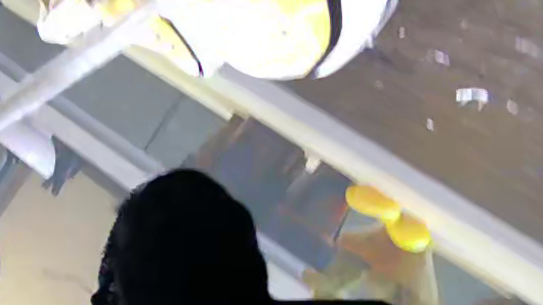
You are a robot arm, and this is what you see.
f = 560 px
### Taking depth into account, what's the distance between the point at (x=64, y=199) and the point at (x=95, y=163)? (Unit: millimetres)
55 mm

### Taking depth into account, what's the distance between the point at (x=68, y=201) and the point at (x=148, y=74)? (Unit: millimetres)
169 mm

### Taking depth into account, what's the distance between the point at (x=142, y=175) and the point at (x=141, y=128)? (Unit: millimetres)
53 mm

### Tell me if the point at (x=64, y=199) is nearer to the camera than 1500 mm.
yes

### I need to know: is the point at (x=434, y=254) over 300 mm from the camera?
yes

### Depth of the point at (x=148, y=74) from the viewer? (Unit: millimetres)
622 mm

